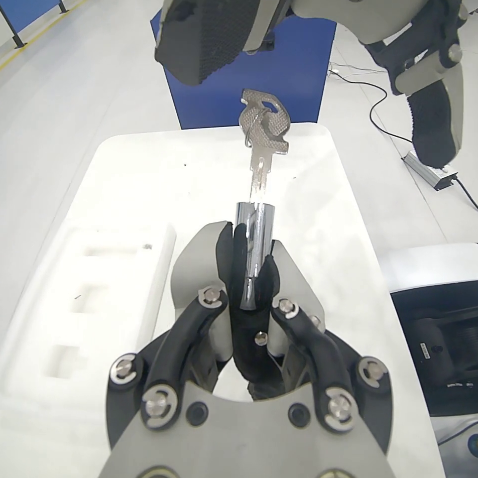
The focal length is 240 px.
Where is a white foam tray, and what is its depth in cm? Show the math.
Location: (88, 308)
Edges: (48, 416), (119, 230)
Size in pixels = √((119 - 48)² + (416 - 230)²) = 199 px
Physical size ≈ 28.1 cm
Distance from the camera = focal length · physical size / size in pixels = 240 · 28.1 / 199 = 33.9 cm
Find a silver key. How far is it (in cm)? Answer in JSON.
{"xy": [264, 127], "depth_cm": 11.5}
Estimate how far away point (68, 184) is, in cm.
139.9
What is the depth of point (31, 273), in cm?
109.8
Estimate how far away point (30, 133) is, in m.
1.722
